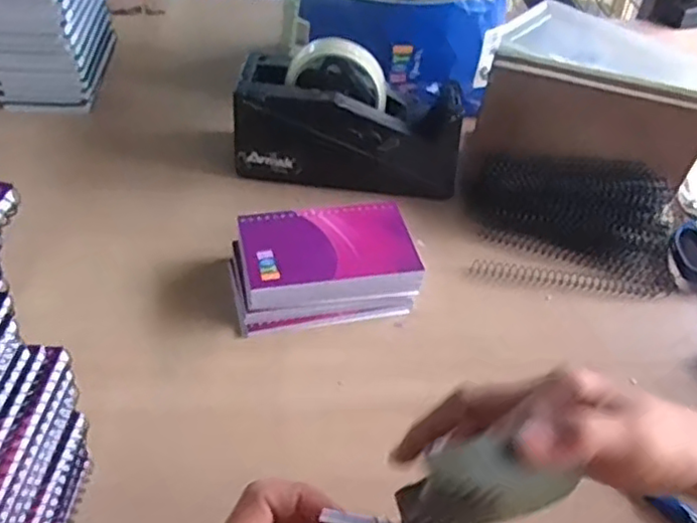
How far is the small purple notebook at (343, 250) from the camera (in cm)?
50.4
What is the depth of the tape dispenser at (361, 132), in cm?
58.9
